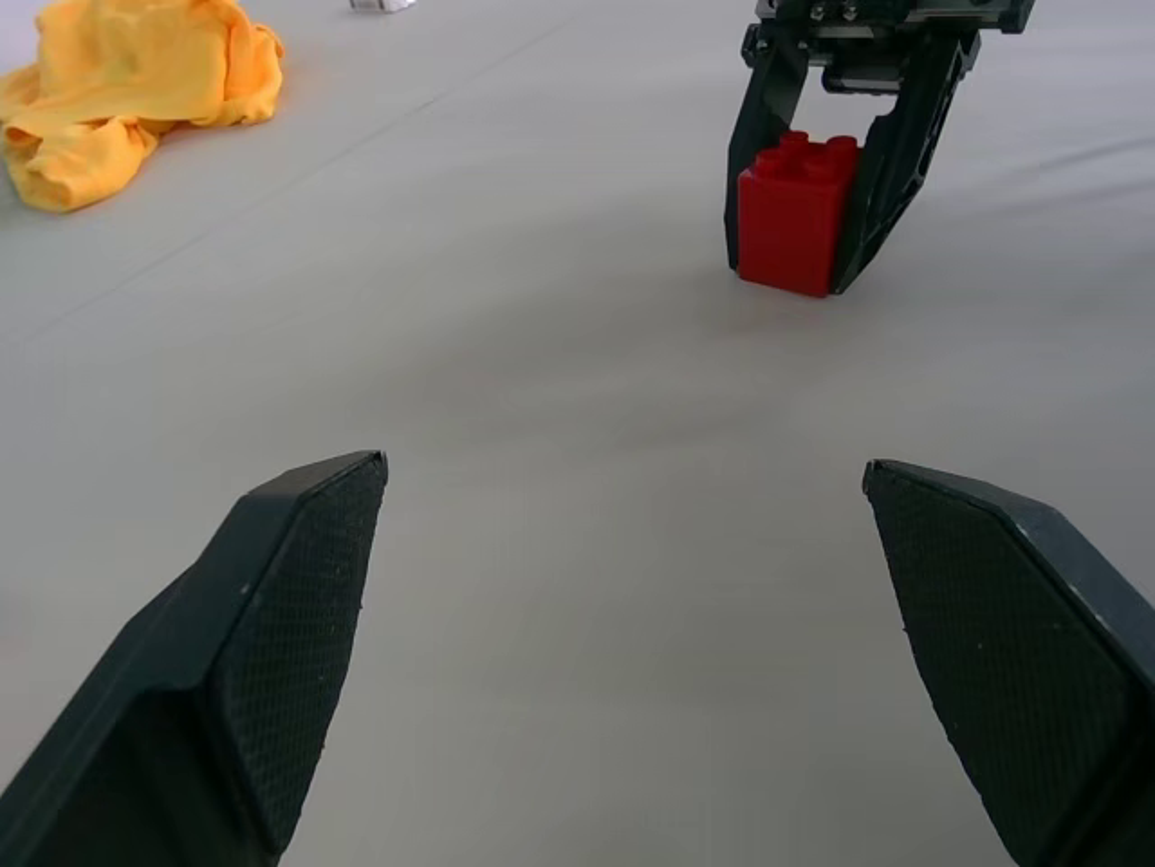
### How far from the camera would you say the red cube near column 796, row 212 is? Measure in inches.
I'd estimate 8.8 inches.

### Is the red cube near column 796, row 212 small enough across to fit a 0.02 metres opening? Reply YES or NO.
NO

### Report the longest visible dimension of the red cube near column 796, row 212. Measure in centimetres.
It comes to about 4.9 centimetres.

